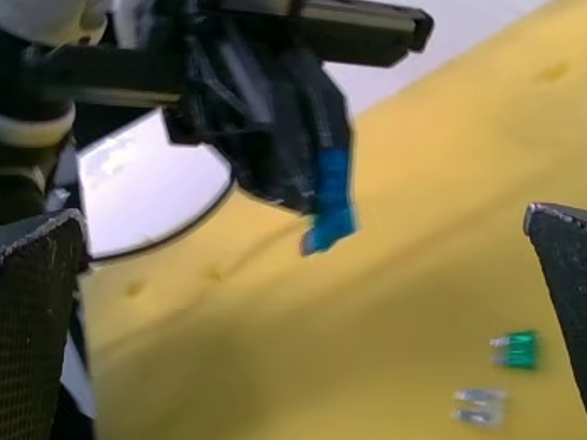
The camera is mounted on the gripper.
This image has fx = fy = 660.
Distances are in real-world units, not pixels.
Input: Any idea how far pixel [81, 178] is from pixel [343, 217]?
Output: Straight line: 50.8cm.
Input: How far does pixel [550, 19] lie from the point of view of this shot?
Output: That's 48.9cm.
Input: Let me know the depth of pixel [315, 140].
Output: Close to 14.3cm.
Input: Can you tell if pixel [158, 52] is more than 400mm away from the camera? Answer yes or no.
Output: No.
